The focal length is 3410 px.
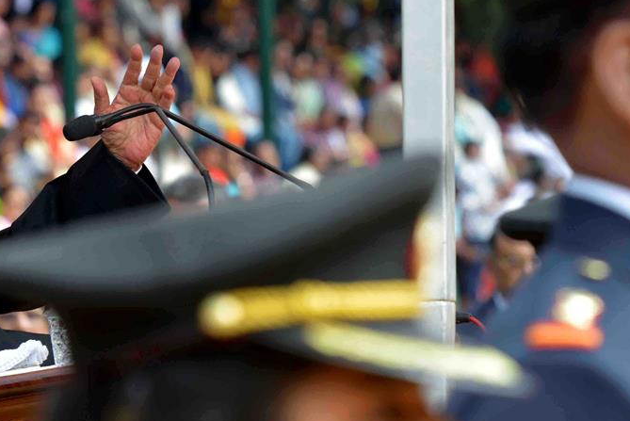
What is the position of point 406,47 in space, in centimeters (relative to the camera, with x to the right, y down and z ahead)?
(15, -27, 562)

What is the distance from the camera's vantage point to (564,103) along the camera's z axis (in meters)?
3.31

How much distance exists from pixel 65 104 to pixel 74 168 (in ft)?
54.6

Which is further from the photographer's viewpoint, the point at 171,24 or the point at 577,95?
the point at 171,24

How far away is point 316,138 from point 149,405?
29.5 meters

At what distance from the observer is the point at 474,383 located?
8.89ft

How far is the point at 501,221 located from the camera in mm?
4104

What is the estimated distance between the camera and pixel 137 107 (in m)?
6.58

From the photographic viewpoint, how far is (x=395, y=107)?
2745 cm

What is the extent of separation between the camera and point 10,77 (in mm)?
23763

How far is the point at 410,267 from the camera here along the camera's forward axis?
2779 mm

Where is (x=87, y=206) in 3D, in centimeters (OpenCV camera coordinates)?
(-48, -1, 721)

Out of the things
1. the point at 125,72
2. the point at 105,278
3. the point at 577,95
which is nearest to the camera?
the point at 105,278

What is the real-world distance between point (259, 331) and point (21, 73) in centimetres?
2128

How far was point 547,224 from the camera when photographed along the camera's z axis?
3.85 metres

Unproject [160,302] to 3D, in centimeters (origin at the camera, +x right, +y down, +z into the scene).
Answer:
(-12, 7, 262)

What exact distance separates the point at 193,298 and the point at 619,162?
30.0 inches

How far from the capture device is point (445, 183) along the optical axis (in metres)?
5.24

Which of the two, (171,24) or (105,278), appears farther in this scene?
(171,24)

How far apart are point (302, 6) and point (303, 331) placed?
3996 cm

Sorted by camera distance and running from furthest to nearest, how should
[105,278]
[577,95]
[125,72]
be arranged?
[125,72], [577,95], [105,278]

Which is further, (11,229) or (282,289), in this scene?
(11,229)

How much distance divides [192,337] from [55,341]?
3.71m
